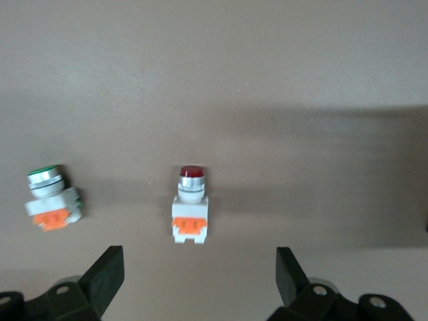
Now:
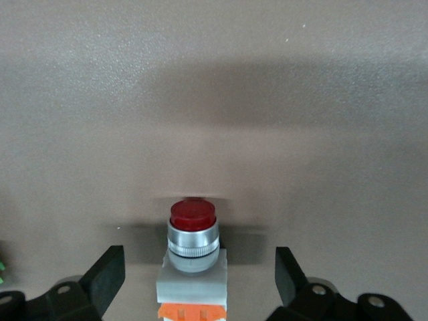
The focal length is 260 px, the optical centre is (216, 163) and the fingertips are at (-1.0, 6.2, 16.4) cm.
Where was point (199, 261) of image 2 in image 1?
[194, 194]
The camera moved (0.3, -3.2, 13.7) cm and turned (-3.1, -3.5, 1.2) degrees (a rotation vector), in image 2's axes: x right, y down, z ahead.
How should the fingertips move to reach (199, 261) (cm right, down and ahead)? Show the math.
Match in image 1: (194, 194)
Lens distortion: small
Corrected for the turn = (194, 194) rotated by (3.1, 3.5, -1.2) degrees = (211, 180)
Shift in y = 180 - 261 = -81 px
Pixels from centre = 180 - 163 = 17 px
Depth = (focal length · move down - pixels from centre · move ahead) / shift = (260 · (-3.2) - 17 · 13.7) / (-81) = (-832 - 232.9) / (-81) = -1064.9 / (-81) = 13.1 cm
Right of the camera = (x - centre x) · depth / focal length = (199 - 216) · 13.1 / 260 = -0.9 cm
Down from the camera = (y - centre y) · depth / focal length = (261 - 163) · 13.1 / 260 = 4.9 cm
Offset = (right, down, depth) - fingertips = (-0.9, 4.9, 13.1) - (-1.0, 6.2, 16.4) = (0.1, -1.3, -3.3) cm
Would closing now pinch that exact spot? maybe
